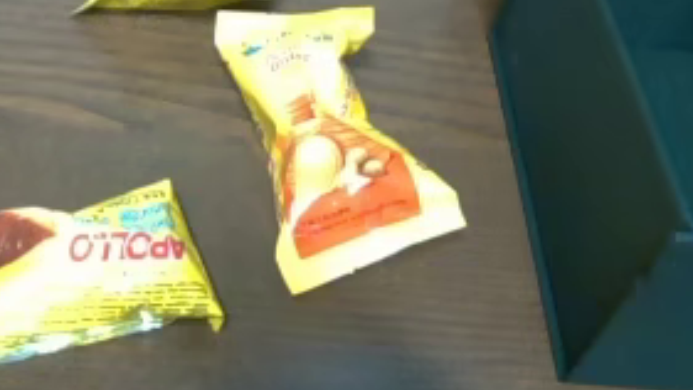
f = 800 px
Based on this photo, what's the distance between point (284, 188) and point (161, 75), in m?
0.090 m.

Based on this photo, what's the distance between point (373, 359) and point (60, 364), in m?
0.098 m.

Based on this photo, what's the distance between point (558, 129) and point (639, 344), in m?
0.080 m.

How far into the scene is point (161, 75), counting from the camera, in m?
0.334 m.

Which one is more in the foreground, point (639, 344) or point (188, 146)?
Point (639, 344).

